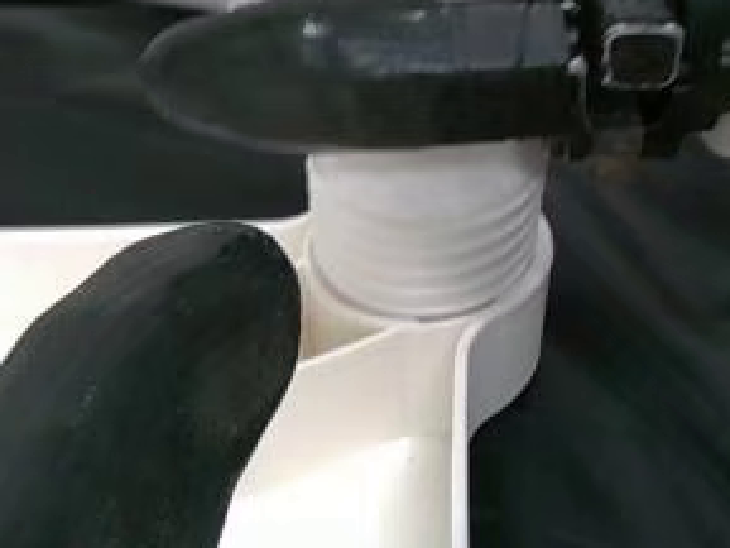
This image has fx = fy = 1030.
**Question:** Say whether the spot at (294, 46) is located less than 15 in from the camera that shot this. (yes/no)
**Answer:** yes

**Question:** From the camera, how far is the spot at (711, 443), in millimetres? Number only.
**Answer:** 230

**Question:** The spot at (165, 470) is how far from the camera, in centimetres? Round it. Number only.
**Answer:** 8

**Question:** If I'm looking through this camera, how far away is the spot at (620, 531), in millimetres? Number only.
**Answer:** 213

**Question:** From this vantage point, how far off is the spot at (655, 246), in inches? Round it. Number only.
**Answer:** 11

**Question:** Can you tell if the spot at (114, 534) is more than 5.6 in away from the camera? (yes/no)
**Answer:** no

